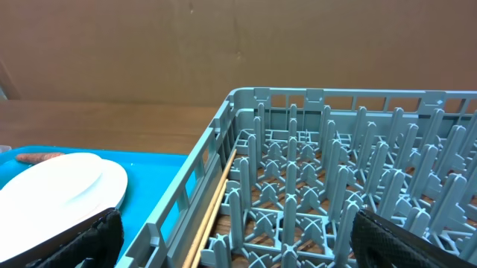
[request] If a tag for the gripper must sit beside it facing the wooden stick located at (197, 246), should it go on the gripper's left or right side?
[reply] Left
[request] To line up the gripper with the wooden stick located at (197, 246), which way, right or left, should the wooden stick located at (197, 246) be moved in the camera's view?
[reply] Right
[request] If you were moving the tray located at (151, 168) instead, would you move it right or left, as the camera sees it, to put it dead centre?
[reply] Right
